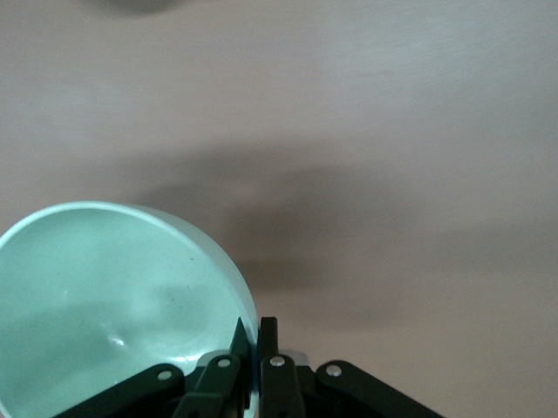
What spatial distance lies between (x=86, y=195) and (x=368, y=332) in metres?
0.261

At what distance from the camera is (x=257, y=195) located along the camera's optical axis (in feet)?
0.851

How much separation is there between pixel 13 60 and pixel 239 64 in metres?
0.174

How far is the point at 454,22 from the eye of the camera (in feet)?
0.688

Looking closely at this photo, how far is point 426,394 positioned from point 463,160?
20.6cm

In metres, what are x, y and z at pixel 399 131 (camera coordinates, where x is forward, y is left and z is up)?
(0.233, -0.082, 0.054)

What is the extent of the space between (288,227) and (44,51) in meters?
0.223

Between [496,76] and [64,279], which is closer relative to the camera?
[64,279]

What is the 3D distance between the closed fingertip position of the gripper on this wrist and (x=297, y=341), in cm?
14.4

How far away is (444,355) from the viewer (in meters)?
0.280

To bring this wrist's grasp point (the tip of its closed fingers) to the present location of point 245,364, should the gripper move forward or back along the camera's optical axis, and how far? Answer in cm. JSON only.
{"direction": "back", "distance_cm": 3.8}

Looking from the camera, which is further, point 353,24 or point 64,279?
point 353,24

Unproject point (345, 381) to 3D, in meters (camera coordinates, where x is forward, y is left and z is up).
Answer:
(0.104, -0.020, -0.053)

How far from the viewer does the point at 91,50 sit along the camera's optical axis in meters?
0.242

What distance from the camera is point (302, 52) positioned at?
22.6 centimetres

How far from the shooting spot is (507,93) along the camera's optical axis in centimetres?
21.8

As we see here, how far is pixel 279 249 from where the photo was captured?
0.270m

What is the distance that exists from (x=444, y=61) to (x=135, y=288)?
0.235 metres

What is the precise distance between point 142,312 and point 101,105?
0.530ft

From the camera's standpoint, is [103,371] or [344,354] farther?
[344,354]

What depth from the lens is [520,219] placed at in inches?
9.44

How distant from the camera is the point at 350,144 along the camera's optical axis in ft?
0.786

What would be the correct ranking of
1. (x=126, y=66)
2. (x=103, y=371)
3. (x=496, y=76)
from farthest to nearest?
1. (x=126, y=66)
2. (x=496, y=76)
3. (x=103, y=371)

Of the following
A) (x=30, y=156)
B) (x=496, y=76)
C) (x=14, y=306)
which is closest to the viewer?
(x=14, y=306)

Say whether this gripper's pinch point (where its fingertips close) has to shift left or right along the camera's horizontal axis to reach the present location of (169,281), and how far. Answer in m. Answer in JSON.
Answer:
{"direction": "left", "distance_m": 0.051}

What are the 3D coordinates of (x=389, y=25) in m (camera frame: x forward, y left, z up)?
(0.215, -0.069, 0.119)

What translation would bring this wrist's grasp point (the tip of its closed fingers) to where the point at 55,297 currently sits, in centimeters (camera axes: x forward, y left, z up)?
(0.1, 10.1, 1.7)
